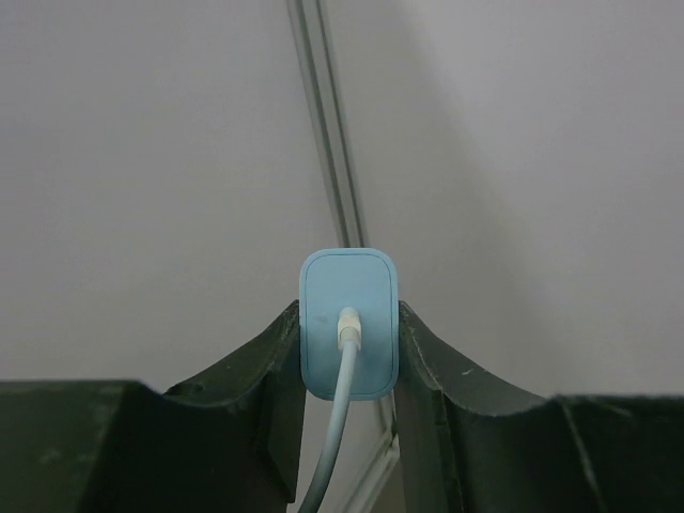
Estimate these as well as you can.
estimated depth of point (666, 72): 344 millimetres
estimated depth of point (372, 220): 572 millimetres
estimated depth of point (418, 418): 93 millimetres
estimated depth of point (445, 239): 524 millimetres
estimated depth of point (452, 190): 489 millimetres
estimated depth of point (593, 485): 33 millimetres
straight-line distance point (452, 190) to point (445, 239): 66 millimetres
